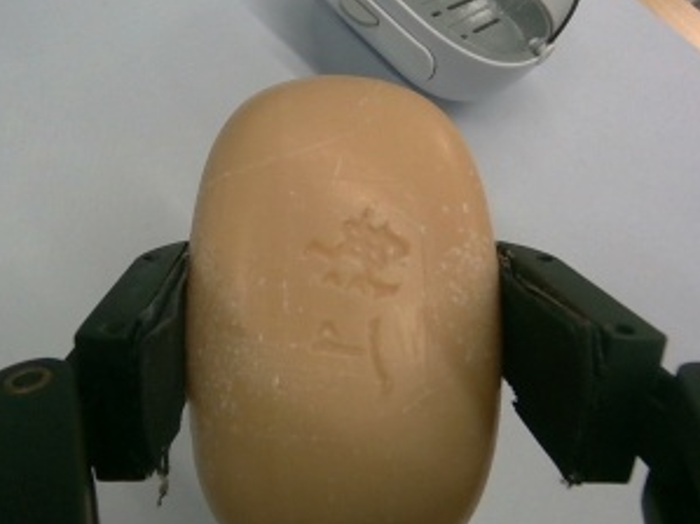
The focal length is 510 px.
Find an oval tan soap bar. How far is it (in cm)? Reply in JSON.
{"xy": [342, 314], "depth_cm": 7.7}
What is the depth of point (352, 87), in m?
0.093
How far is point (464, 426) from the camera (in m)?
0.078
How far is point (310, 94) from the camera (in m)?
0.092
